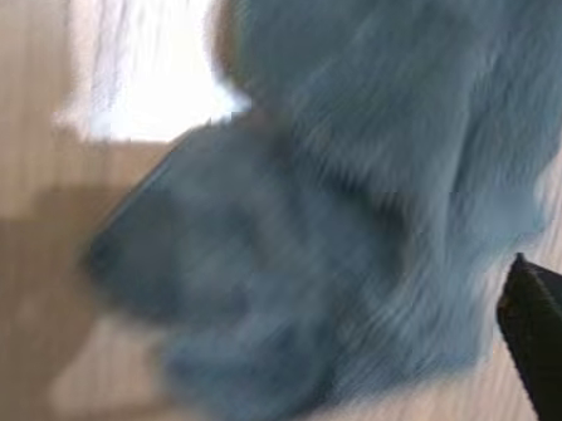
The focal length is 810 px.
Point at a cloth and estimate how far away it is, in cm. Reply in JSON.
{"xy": [372, 121], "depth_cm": 22.4}
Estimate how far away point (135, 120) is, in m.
0.264
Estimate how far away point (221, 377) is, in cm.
27.8
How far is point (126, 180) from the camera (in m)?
0.269
